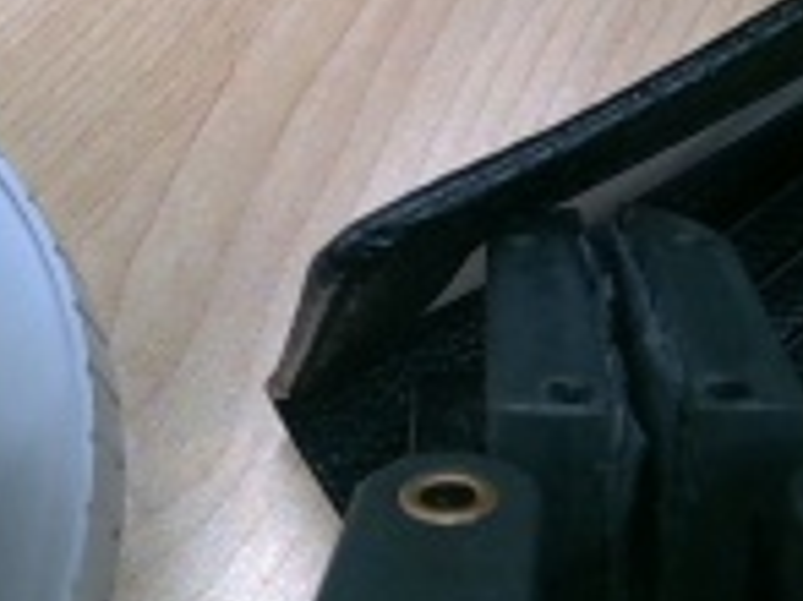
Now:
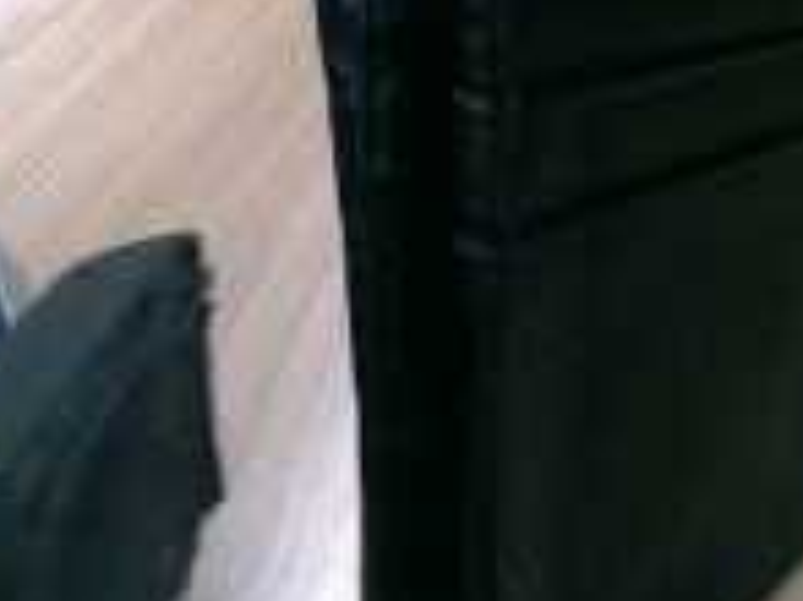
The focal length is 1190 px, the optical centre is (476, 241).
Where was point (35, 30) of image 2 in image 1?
out of view
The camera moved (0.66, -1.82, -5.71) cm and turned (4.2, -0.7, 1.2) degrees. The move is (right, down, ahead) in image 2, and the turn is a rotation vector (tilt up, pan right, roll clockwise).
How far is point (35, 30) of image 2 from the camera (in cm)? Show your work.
Same point in image 1: out of view, so can't triangulate
Depth by eye ≈ 29.8 cm
